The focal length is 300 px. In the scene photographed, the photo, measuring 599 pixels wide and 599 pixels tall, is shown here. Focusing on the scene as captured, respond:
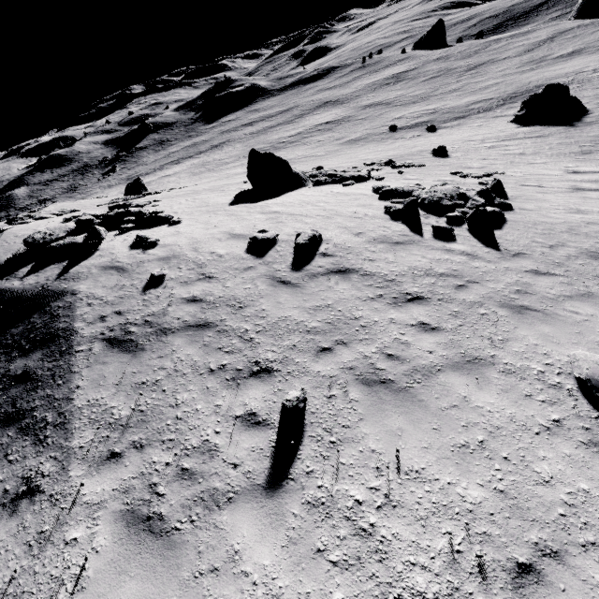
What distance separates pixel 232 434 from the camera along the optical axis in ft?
16.7

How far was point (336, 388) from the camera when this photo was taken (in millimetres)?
5594

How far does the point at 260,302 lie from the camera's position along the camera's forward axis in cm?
780

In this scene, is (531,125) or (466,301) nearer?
(466,301)

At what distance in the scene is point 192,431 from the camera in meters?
5.20

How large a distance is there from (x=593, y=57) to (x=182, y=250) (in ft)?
187

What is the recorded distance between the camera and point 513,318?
22.3ft

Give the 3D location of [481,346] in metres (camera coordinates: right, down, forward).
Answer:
(3.73, 0.97, 6.14)

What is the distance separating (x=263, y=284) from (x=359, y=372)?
12.9 ft

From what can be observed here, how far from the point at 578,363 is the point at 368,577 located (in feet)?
16.8

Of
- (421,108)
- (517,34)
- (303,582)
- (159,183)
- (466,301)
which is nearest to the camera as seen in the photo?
(303,582)

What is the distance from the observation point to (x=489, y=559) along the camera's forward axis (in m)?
3.49

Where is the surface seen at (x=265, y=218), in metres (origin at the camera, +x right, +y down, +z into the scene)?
(-1.45, -3.43, 12.70)

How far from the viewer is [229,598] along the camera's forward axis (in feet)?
11.3

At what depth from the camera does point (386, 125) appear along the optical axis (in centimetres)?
4241

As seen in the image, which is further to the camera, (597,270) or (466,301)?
(597,270)

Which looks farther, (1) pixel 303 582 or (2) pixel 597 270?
(2) pixel 597 270

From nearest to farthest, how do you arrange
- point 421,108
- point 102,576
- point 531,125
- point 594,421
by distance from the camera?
point 102,576
point 594,421
point 531,125
point 421,108

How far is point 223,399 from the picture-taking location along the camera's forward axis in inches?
223

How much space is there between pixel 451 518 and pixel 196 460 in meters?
3.74

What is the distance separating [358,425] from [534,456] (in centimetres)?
252

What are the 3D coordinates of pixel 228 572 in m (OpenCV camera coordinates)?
(-0.86, 3.30, 3.62)

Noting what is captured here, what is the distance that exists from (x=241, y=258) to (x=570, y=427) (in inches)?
340
